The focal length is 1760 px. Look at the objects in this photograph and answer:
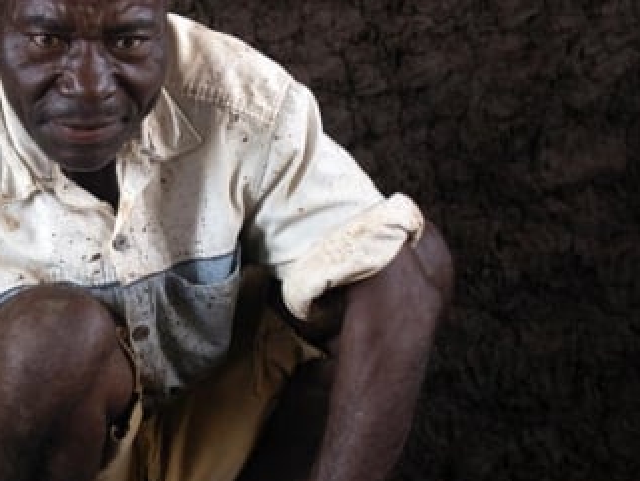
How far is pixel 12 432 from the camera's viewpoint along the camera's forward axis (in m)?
2.18

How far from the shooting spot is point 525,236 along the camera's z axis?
10.3 ft

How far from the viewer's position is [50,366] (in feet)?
7.06

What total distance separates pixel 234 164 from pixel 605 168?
3.28 feet

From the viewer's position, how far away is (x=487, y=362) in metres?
3.16

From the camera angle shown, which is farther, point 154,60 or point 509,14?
point 509,14

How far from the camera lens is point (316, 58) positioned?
301 cm

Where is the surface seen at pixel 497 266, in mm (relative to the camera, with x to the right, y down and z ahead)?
(305, 46, 3134)

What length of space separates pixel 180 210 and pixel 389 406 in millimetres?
376

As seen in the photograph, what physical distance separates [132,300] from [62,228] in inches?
5.3

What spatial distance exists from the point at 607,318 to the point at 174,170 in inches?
44.5

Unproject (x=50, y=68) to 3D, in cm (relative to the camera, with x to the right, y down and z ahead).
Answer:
(-33, -21, 212)

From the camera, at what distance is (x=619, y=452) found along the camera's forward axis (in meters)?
3.24

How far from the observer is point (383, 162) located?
3064mm

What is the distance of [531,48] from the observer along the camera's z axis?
310cm

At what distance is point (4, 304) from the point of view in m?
2.23

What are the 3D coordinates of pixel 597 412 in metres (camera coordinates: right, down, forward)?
(0.49, 0.31, 3.22)

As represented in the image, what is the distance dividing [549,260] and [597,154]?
20cm

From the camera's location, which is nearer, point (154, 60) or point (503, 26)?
point (154, 60)

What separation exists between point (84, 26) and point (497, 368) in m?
1.31
